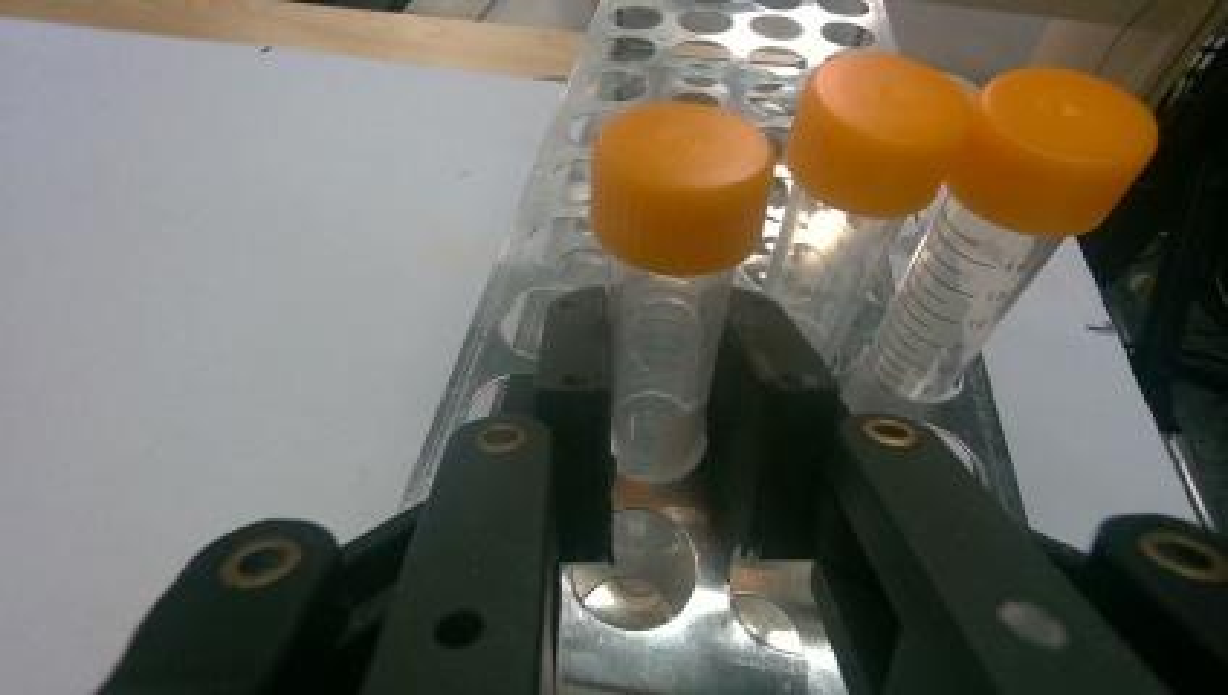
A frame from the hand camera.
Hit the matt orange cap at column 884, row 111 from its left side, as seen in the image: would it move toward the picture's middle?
no
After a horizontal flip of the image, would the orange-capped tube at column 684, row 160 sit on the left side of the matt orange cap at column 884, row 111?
no
